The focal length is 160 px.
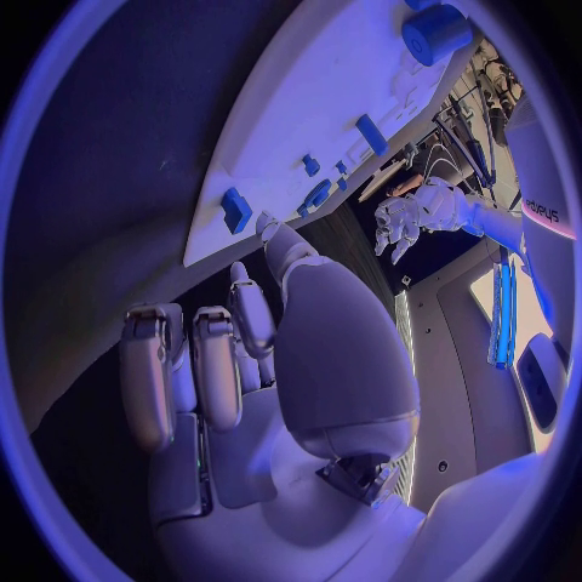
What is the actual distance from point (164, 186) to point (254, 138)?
58mm

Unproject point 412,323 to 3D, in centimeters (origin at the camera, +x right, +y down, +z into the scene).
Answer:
(190.6, 39.1, 202.5)

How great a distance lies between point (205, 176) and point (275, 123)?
55mm

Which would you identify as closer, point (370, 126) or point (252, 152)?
point (252, 152)

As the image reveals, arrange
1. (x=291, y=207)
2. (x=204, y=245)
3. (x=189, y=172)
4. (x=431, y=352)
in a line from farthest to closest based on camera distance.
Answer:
1. (x=431, y=352)
2. (x=291, y=207)
3. (x=204, y=245)
4. (x=189, y=172)

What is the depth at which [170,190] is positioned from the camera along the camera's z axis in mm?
81

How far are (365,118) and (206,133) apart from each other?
148 mm

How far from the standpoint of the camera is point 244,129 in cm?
7.0

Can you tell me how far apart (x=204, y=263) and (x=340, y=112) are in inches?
8.48

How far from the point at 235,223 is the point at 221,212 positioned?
0.031 meters

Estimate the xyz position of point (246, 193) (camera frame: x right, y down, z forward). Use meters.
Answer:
(-0.038, -0.074, 0.142)

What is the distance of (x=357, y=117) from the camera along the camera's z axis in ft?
0.373

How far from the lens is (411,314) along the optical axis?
2167 millimetres

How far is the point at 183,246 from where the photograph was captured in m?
0.142

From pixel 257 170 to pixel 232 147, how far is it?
2.9 cm

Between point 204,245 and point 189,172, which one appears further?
point 204,245

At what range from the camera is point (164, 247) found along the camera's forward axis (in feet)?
0.384

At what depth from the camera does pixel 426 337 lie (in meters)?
1.644

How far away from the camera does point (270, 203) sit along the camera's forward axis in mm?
193

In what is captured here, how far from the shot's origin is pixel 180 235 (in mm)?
124

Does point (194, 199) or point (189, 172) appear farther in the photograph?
point (194, 199)

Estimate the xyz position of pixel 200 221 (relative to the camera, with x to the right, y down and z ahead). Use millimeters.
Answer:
(-74, -48, 125)

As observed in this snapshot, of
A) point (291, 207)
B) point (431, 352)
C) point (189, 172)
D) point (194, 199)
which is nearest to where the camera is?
point (189, 172)
